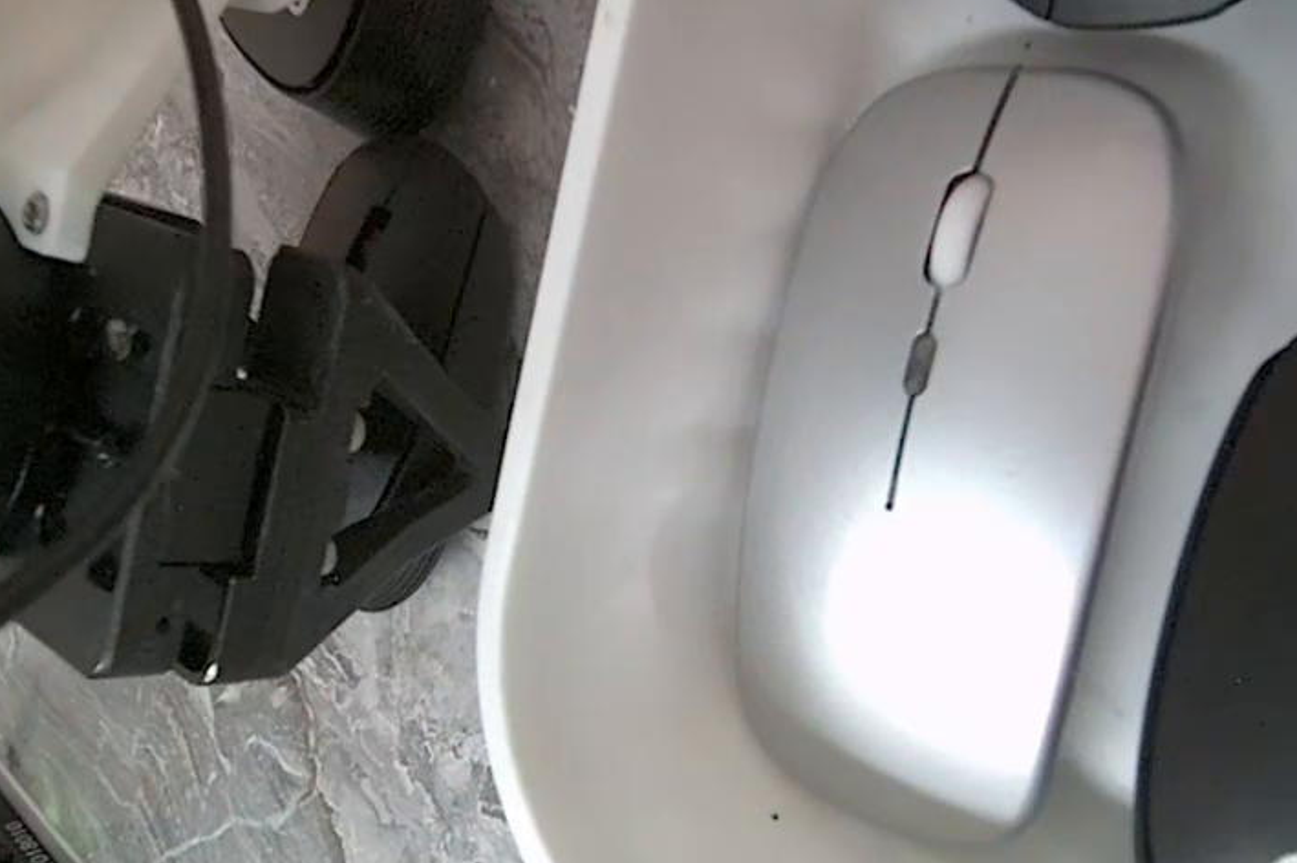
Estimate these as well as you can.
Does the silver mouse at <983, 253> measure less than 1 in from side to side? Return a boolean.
False
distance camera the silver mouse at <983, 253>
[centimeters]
About 17.1 cm
